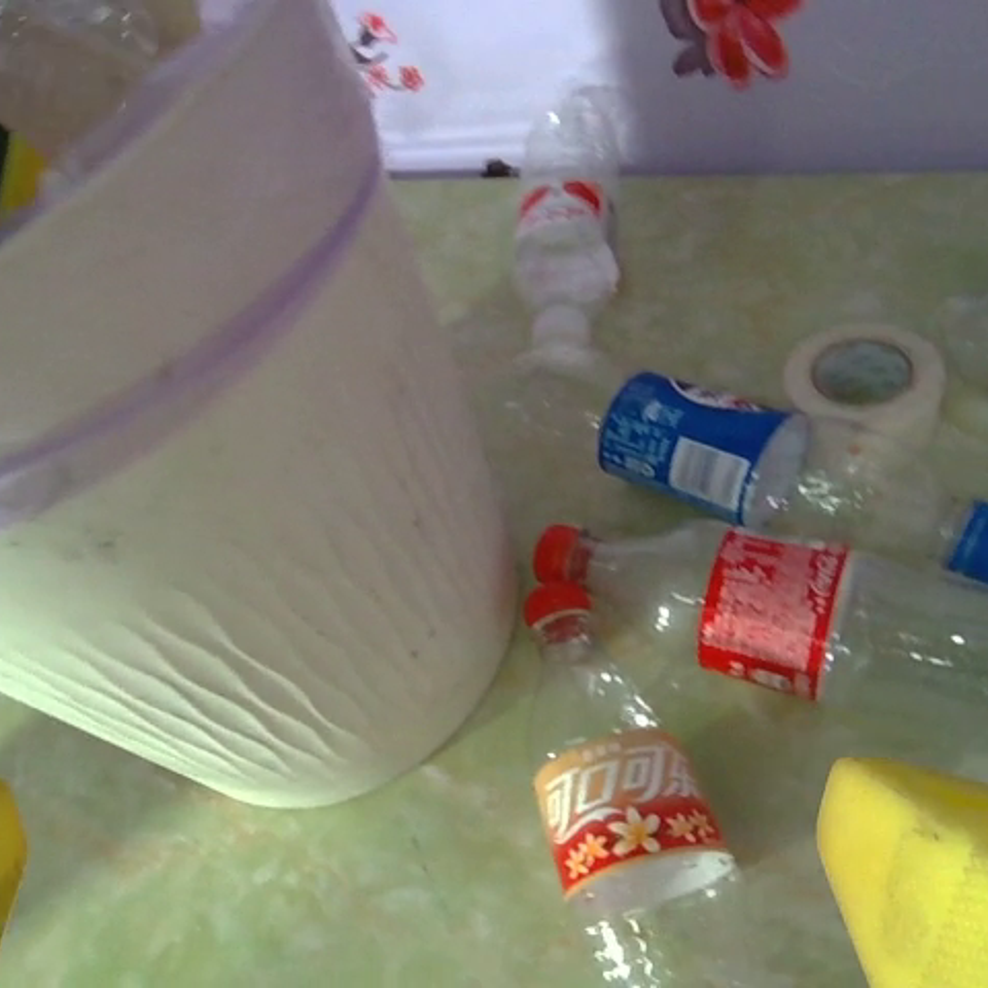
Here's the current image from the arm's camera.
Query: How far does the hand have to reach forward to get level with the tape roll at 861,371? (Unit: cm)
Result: The tape roll at 861,371 is 29.9cm ahead.
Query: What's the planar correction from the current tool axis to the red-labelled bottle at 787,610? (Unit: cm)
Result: Go 14.2cm to the right and 9.2cm down.
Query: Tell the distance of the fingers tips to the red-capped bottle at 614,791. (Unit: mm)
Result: About 214mm from the red-capped bottle at 614,791.
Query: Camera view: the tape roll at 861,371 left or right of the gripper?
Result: Should be right.
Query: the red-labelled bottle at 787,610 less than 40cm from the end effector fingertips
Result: yep
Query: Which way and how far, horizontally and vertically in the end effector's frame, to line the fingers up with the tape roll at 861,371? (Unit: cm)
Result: To center the tape roll at 861,371 on the tool axis, the gripper moves 21.6cm to the right and 3.3cm down.
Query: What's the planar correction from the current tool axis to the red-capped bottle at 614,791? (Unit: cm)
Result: It's 7.3cm to the right and 14.1cm down in the gripper's frame.
